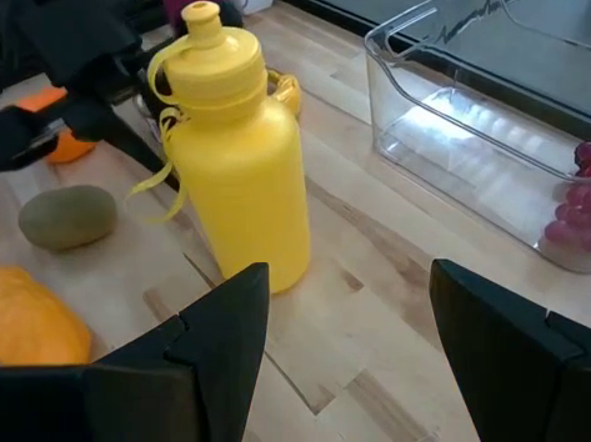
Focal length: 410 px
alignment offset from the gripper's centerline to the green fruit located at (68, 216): Left: 0.211m; down: 0.059m.
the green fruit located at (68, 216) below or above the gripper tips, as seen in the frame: Above.
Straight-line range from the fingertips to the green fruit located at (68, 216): 0.298m.
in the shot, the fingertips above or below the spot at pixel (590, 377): Above.
